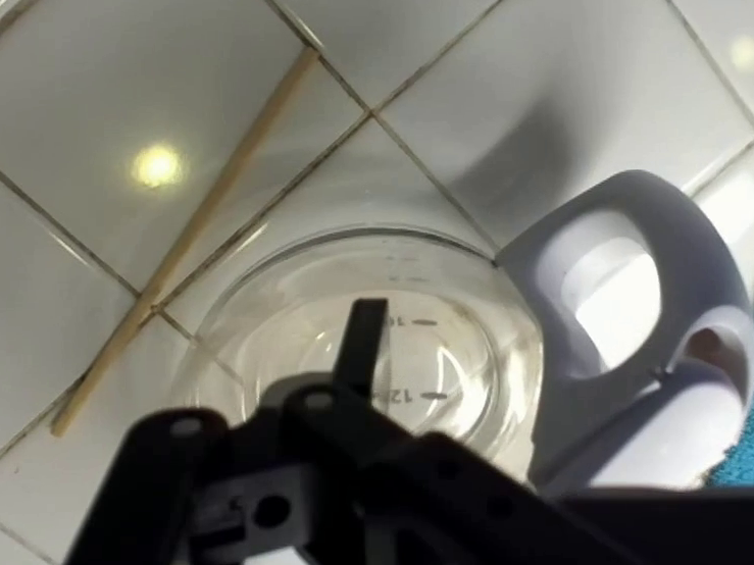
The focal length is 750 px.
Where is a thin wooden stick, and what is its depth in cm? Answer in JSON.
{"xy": [290, 82], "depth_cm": 27.0}
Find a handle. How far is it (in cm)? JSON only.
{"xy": [635, 207], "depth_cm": 23.4}
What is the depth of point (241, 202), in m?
0.281
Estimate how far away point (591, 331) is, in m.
0.319
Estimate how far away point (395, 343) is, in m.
0.295
